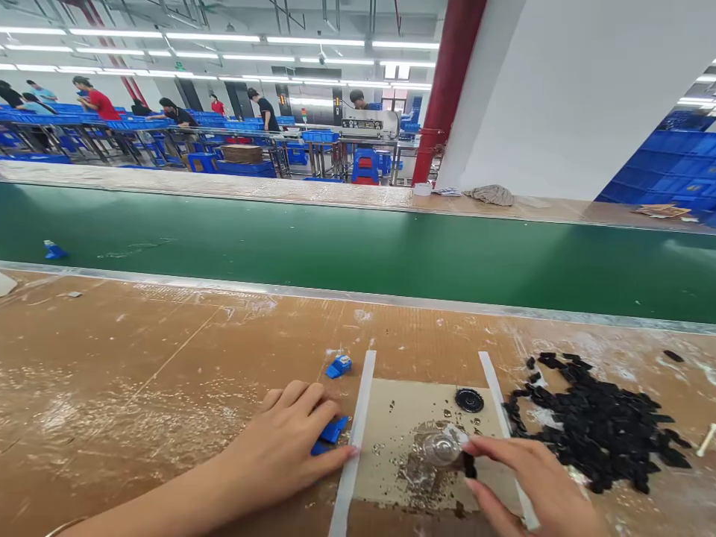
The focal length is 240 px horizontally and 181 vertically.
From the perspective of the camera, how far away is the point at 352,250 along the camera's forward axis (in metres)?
1.334

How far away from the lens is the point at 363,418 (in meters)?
0.286

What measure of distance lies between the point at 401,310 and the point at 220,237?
0.705 m

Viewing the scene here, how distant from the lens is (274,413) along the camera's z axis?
0.775 ft

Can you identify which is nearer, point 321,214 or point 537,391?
point 537,391

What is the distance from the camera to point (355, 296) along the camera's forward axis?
491 millimetres

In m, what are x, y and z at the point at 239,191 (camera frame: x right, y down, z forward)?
(-0.527, -0.457, 1.125)

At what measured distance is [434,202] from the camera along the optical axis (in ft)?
3.448

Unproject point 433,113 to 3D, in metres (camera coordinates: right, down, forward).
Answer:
(0.484, -1.296, 1.513)

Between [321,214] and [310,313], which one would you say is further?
[321,214]

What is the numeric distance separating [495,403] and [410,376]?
116 mm

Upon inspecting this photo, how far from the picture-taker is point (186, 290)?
0.510 metres

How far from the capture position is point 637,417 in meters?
0.275

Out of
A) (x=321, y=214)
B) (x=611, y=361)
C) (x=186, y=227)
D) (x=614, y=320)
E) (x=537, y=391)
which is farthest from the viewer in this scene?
(x=321, y=214)

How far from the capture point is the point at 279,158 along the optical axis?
3726 mm

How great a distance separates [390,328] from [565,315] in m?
0.360

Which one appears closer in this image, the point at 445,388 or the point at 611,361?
the point at 445,388

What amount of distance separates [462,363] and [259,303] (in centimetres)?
38.2

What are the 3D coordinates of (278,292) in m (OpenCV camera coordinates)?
(-0.160, 0.065, 0.496)

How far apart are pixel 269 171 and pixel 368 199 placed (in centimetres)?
313.7

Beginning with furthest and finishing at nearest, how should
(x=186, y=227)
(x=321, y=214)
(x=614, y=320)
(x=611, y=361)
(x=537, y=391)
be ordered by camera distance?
(x=321, y=214)
(x=186, y=227)
(x=614, y=320)
(x=611, y=361)
(x=537, y=391)

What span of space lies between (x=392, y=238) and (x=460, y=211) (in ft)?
2.298

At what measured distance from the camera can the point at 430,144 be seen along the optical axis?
5.313 ft
